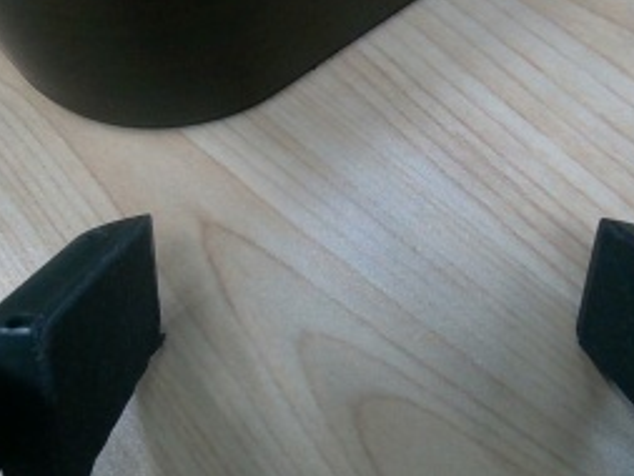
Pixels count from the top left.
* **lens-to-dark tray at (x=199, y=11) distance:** 95 millimeters
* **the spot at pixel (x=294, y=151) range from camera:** 119 millimeters
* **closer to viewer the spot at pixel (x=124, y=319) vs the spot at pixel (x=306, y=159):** the spot at pixel (x=124, y=319)
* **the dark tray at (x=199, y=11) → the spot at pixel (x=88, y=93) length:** 33 millimeters
